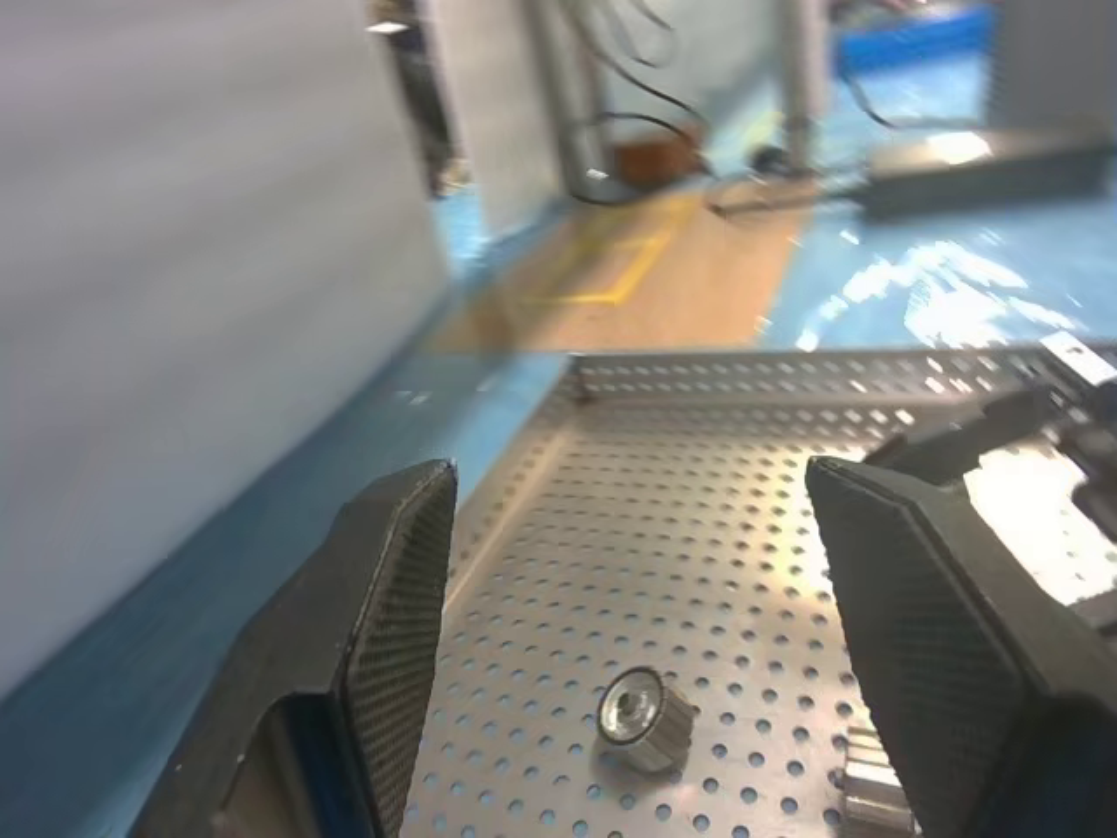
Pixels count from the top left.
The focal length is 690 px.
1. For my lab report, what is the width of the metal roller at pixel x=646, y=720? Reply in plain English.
The metal roller at pixel x=646, y=720: about 4.1 cm.
